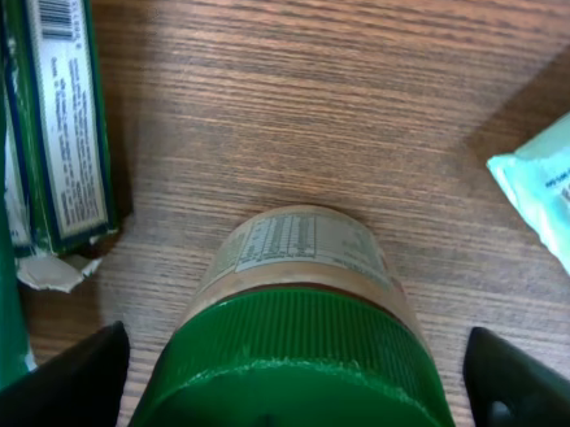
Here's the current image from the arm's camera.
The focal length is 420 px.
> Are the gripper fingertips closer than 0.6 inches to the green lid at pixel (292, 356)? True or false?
False
